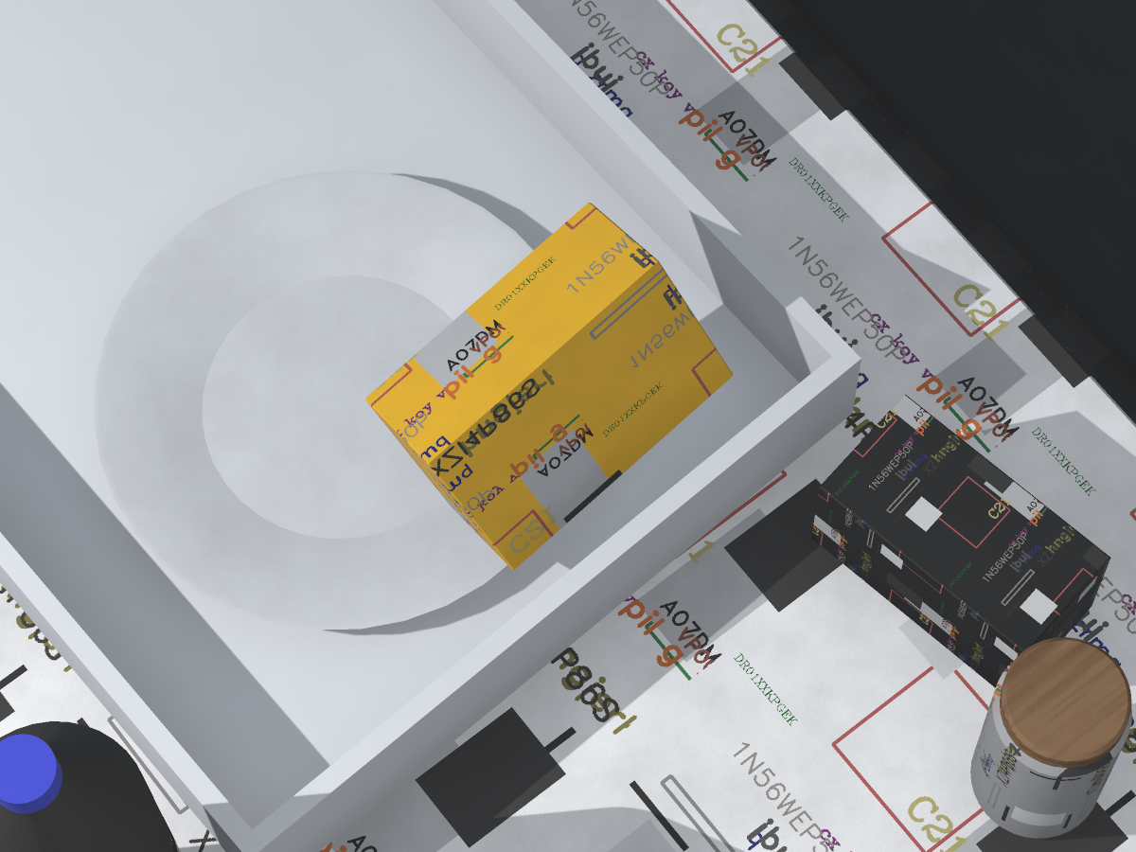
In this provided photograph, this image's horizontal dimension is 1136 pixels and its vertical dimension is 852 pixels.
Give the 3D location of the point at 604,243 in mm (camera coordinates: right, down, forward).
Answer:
(18, -91, 1696)

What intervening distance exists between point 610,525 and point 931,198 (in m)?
1.074

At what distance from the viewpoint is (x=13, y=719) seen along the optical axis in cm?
174.6

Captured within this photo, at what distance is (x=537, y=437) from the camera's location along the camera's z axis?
5.548 feet

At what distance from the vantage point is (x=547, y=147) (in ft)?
6.094

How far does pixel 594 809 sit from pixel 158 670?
0.236m

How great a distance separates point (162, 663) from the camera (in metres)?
1.753

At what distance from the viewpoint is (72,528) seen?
1.781 meters

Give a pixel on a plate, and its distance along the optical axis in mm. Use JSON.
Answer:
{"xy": [281, 391], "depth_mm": 1803}

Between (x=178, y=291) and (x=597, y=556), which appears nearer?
(x=597, y=556)

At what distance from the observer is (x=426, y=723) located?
66.04 inches

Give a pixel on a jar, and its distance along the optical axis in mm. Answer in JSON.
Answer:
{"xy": [1051, 737], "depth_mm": 1588}

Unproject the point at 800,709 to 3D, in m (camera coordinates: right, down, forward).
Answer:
(0.119, 0.145, 1.740)

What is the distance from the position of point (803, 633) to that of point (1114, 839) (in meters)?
0.189

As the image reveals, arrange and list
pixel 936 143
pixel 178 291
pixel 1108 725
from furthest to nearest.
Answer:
pixel 936 143
pixel 178 291
pixel 1108 725

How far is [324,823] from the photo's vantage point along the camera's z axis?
5.524 ft

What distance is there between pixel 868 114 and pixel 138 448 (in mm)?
1169

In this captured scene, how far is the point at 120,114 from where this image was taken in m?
1.870

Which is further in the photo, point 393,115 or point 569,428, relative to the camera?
point 393,115
